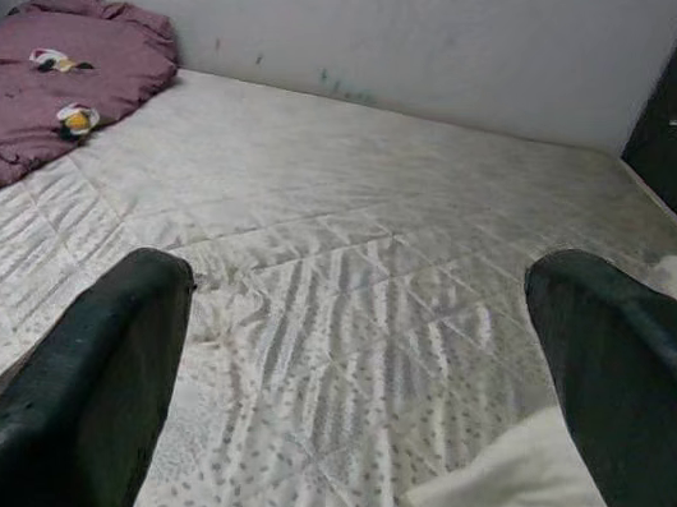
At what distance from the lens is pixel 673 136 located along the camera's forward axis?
3.927 feet

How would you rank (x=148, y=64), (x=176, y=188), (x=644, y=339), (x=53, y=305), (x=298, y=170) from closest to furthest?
1. (x=644, y=339)
2. (x=53, y=305)
3. (x=176, y=188)
4. (x=298, y=170)
5. (x=148, y=64)

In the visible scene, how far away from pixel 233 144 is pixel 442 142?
0.519 m

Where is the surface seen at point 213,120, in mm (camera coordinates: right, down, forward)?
(-275, -293, 1132)

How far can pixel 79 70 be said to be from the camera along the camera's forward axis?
45.05 inches

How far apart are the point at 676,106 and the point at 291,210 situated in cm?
95.2

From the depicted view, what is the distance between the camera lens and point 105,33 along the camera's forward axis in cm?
124.0

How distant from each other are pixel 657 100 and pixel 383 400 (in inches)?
45.13

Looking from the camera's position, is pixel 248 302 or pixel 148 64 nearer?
pixel 248 302

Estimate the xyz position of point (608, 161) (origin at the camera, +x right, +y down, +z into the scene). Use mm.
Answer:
(691, -236, 1348)

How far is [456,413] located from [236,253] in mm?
365

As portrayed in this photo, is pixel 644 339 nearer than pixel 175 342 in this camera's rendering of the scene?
Yes

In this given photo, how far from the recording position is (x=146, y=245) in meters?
0.720

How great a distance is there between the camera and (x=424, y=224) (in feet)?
3.005

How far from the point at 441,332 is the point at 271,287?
230 millimetres

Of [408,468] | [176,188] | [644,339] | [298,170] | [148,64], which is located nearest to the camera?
[644,339]

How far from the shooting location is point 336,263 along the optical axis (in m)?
0.768

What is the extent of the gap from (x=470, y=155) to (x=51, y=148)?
2.880 ft

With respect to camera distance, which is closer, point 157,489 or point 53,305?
point 157,489

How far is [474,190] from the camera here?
41.91 inches

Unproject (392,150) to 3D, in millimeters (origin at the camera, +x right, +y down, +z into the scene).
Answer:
(122, -233, 1171)

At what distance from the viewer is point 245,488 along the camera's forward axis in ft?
1.507

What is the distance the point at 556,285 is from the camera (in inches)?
3.74
